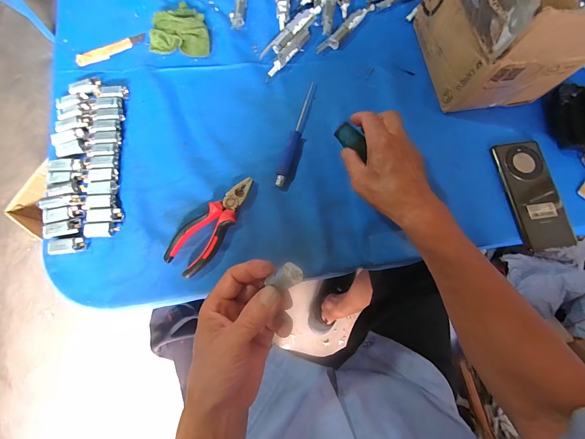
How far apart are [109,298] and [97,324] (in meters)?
0.924

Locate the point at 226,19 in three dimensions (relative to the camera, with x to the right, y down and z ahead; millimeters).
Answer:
(-116, -350, 476)

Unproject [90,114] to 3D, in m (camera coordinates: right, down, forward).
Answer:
(-0.310, -0.161, 0.416)

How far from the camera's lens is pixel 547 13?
0.276 meters

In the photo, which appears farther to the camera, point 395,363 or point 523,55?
point 395,363

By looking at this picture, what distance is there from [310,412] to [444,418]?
186 mm

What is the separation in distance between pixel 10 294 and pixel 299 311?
40.65 inches

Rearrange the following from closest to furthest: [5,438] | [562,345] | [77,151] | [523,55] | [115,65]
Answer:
[562,345] → [523,55] → [77,151] → [115,65] → [5,438]

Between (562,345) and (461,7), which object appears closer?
(562,345)

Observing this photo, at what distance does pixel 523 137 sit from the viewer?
42.1 centimetres

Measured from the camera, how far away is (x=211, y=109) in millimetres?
433

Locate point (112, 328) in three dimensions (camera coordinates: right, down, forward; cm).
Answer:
(-72.4, 43.8, 109.0)

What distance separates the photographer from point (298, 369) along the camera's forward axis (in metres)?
0.457

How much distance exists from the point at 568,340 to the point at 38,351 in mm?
1608

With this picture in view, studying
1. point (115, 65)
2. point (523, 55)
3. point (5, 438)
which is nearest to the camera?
point (523, 55)

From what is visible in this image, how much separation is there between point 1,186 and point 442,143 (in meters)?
1.496

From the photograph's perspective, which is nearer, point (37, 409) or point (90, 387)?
point (37, 409)

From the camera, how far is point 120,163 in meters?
0.402

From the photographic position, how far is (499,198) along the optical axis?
402mm

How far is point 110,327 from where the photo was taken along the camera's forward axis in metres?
1.090

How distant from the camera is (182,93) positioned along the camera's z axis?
43.8 cm

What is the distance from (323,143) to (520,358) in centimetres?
34.2

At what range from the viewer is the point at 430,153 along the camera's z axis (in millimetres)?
423
